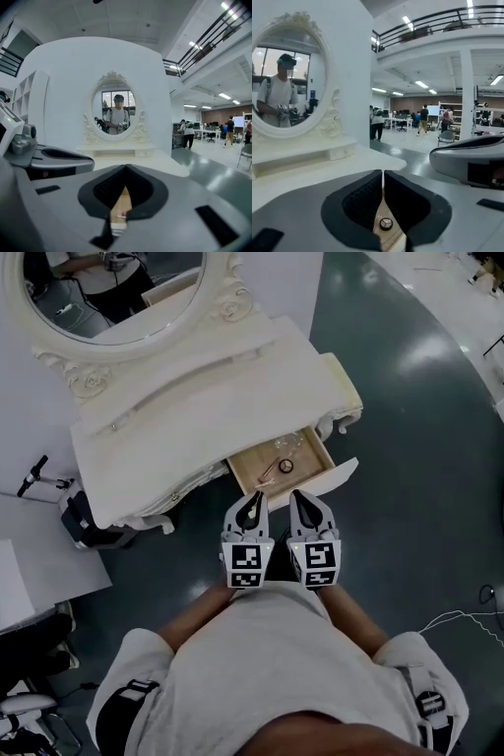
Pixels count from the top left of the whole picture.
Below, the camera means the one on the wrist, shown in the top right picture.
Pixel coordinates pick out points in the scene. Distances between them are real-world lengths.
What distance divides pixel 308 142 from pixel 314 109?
0.190 metres

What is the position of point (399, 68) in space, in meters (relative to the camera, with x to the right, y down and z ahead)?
(0.751, -2.064, 3.423)

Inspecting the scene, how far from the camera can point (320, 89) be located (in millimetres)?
577

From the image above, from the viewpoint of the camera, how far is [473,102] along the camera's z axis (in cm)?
153.6

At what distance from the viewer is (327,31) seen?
1.596 feet

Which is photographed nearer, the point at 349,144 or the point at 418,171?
the point at 349,144

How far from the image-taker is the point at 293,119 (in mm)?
485

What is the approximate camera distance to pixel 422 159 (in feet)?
7.772

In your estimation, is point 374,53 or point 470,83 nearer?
point 470,83

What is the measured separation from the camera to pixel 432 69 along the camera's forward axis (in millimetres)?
3087

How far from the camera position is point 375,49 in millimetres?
2908

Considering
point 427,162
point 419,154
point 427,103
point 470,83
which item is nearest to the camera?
point 470,83

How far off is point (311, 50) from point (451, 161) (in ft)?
2.546

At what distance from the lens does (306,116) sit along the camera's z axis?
1.763 ft

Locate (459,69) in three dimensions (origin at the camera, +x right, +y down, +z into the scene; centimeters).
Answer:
(273.9, -188.1, 270.8)

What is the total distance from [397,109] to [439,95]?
7.397ft

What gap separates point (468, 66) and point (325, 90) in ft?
7.938
